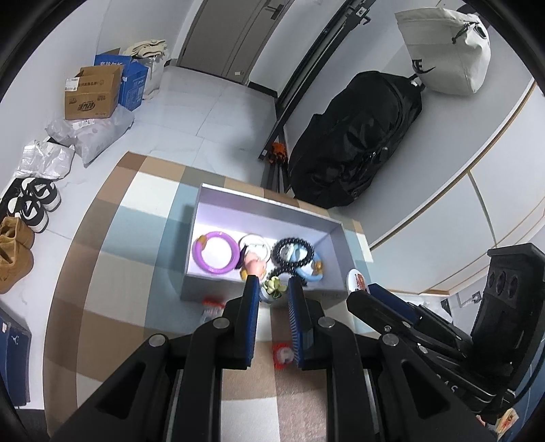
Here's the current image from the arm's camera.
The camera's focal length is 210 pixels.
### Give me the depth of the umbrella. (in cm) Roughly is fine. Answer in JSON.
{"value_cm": null}

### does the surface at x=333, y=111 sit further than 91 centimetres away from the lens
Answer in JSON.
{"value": false}

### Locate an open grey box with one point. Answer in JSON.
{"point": [212, 288]}

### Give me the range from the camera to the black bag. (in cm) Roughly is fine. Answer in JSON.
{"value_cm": 42}

